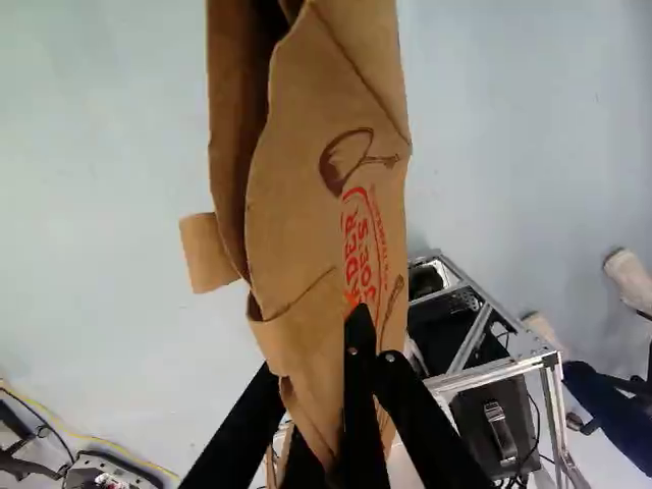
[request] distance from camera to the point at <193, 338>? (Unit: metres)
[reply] 1.07 m.
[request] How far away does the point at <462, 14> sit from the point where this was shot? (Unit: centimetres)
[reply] 65 cm.
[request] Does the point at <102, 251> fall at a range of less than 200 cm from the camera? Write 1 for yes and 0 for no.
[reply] 1
